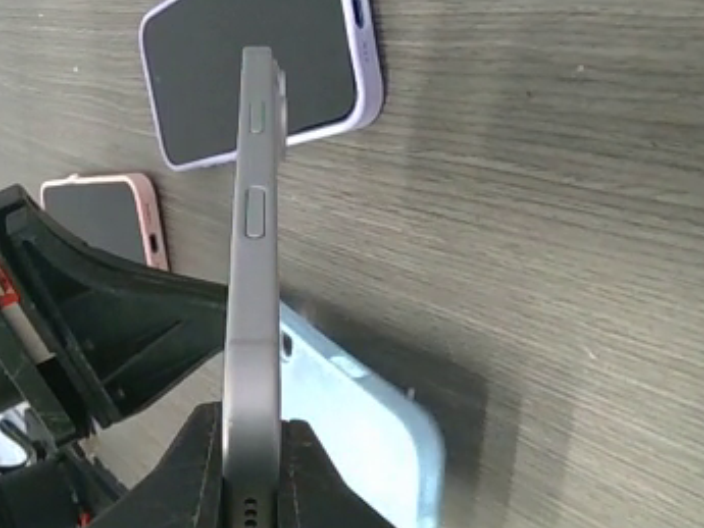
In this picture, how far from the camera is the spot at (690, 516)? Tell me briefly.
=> The spot at (690, 516) sits about 22.8 cm away.
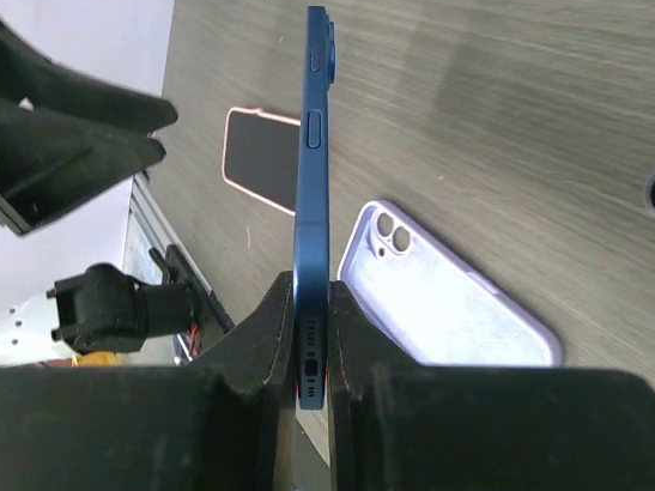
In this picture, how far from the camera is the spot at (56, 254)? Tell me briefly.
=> The spot at (56, 254) sits about 77.3 cm away.
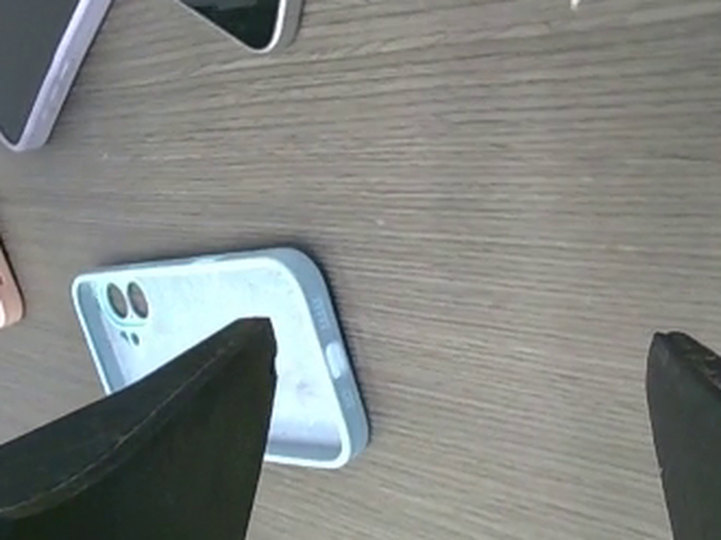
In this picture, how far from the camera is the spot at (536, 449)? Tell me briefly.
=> The spot at (536, 449) sits about 23.8 cm away.
